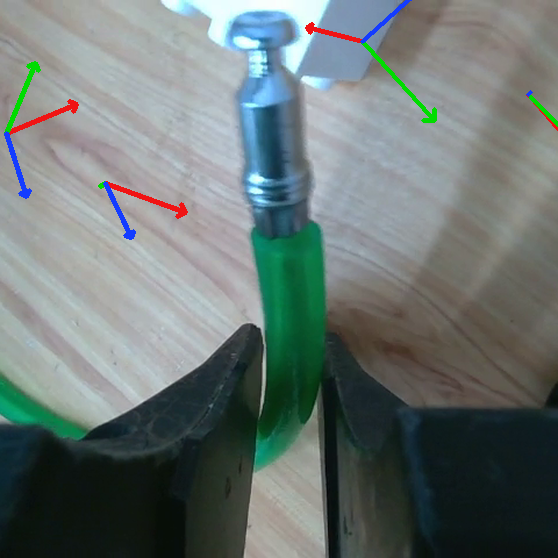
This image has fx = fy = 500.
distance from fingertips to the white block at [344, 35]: 8.3 cm
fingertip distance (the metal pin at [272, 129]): 7.3 cm
